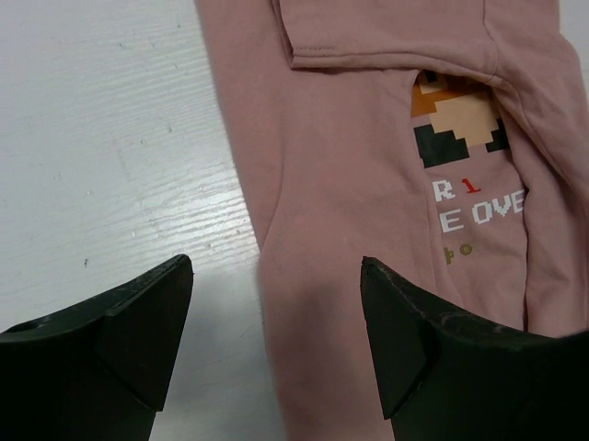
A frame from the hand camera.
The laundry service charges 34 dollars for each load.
How far away does the pink t-shirt @ (340, 238) sit from the point where this was shot, in cm? Just the number.
21.4

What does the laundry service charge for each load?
The laundry service charges 34 dollars for each load.

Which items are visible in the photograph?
A folded printed garment, a pale surface, and two black gripper fingers.

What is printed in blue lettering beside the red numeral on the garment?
The lettering there is white, not blue.

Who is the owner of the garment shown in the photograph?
The photograph cannot reveal the owner.

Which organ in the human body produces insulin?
The pancreas.

